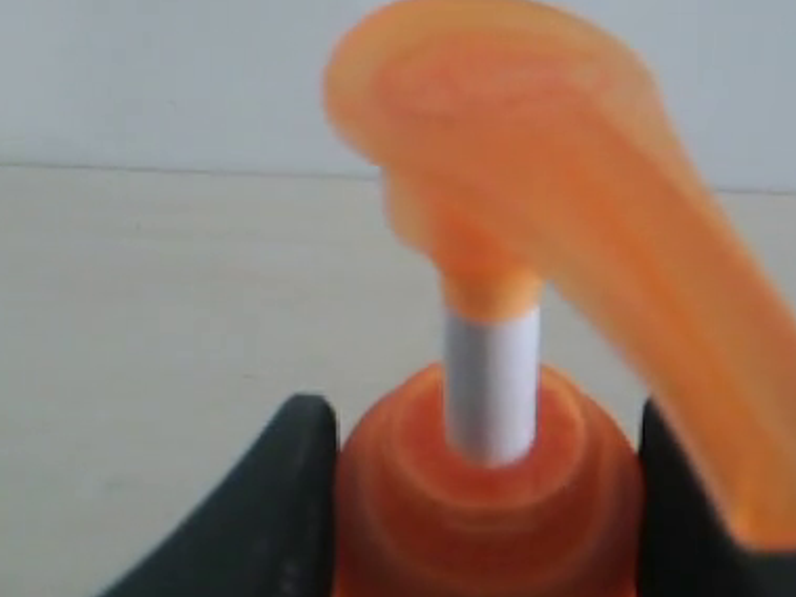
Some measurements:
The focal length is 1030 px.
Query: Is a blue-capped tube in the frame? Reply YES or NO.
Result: NO
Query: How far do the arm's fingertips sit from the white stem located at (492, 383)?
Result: 25 millimeters
